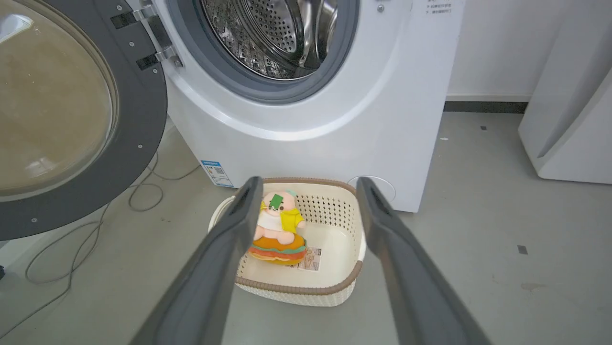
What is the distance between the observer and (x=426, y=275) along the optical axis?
6.6 centimetres

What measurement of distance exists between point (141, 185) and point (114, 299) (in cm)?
45.3

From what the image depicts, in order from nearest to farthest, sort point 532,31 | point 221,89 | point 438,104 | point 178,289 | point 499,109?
1. point 178,289
2. point 438,104
3. point 221,89
4. point 532,31
5. point 499,109

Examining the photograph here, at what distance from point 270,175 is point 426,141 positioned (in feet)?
1.243

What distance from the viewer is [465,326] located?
5.3cm

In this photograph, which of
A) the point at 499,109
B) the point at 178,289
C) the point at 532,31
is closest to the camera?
the point at 178,289

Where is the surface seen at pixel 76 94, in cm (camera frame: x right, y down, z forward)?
(-37.6, -12.4, 37.2)

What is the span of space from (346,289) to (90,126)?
0.522m

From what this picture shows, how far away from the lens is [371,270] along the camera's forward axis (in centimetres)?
51.4

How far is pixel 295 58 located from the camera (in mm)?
783

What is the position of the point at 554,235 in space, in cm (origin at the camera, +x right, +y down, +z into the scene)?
(54.9, 14.3, 49.0)

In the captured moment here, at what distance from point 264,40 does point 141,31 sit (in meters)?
0.400

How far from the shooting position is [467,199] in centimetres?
59.9

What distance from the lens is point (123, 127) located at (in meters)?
0.432

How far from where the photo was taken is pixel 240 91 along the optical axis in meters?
0.487

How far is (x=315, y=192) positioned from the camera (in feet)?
1.794

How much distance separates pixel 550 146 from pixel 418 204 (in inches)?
14.65

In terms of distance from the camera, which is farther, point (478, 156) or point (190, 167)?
point (190, 167)

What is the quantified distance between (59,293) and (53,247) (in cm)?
22.9

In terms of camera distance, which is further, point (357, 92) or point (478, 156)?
point (478, 156)

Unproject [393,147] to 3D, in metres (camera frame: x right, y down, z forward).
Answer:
(0.170, -0.043, 0.449)

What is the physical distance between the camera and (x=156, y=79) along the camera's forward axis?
17.92 inches

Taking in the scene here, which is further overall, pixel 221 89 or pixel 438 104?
pixel 221 89
